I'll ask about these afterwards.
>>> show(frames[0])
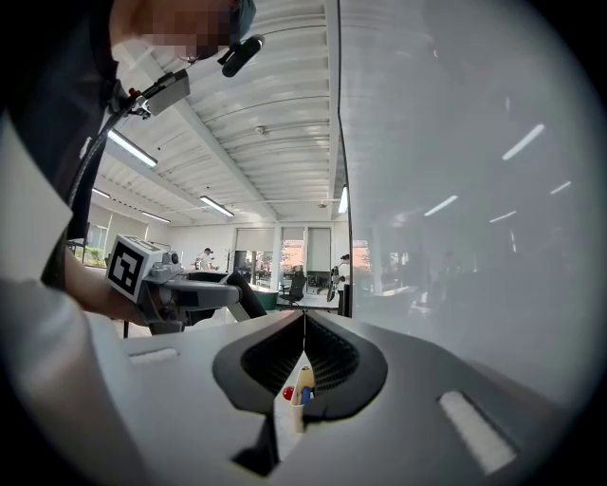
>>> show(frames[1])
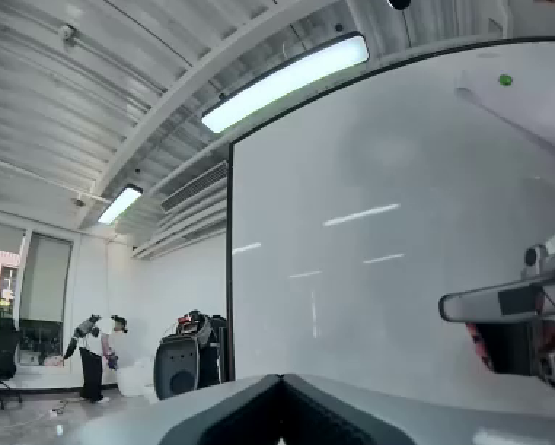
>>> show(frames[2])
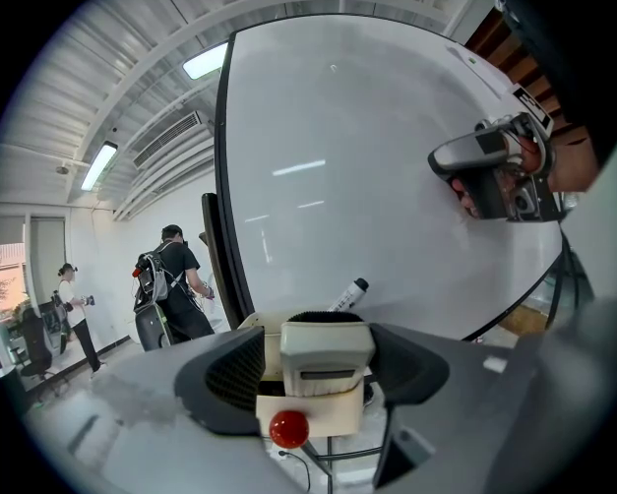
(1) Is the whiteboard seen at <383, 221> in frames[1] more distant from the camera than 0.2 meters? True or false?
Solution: true
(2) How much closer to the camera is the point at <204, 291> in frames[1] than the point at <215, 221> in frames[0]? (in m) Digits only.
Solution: 1.2
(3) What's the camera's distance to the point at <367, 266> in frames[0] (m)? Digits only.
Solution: 0.2
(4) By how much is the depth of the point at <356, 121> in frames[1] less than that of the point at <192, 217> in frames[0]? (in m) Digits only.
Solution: 3.3
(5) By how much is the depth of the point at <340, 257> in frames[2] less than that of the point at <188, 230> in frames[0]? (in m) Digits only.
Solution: 3.6
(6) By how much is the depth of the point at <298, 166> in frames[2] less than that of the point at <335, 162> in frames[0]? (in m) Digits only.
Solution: 1.7
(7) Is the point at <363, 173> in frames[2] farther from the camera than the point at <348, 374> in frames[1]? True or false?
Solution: false
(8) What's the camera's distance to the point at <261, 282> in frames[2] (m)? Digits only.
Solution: 0.2
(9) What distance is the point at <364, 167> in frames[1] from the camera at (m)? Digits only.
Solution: 0.4
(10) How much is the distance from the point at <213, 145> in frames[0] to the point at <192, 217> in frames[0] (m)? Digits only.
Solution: 3.1
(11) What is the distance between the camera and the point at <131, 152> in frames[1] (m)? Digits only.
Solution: 1.8
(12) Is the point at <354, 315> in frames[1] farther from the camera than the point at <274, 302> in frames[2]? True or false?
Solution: true
